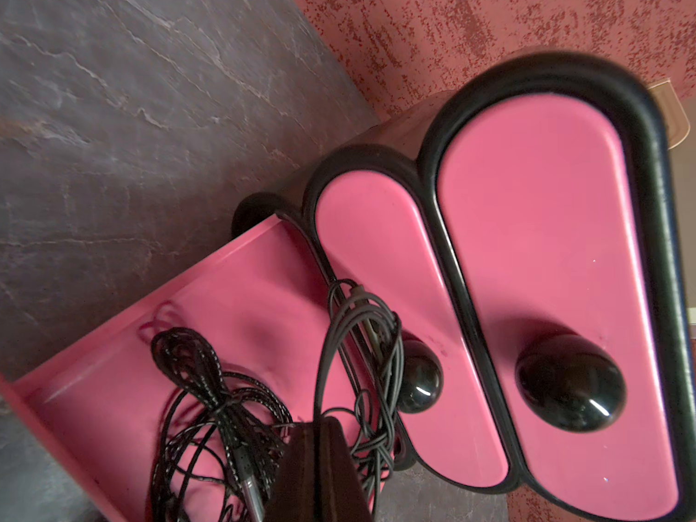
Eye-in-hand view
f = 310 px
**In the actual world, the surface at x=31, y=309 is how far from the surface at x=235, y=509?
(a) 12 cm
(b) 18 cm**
a

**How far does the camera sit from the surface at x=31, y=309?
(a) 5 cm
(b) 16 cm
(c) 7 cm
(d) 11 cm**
d

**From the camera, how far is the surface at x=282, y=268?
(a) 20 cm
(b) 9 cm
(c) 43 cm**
a

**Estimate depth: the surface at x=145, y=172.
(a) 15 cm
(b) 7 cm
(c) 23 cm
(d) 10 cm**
a

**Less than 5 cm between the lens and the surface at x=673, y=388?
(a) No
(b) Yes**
a

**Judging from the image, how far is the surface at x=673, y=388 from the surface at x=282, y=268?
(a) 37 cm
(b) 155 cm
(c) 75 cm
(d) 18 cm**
d

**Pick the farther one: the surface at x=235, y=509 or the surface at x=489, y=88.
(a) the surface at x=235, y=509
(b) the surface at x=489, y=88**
a

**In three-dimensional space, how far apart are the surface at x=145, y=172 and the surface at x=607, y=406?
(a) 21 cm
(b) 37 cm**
a

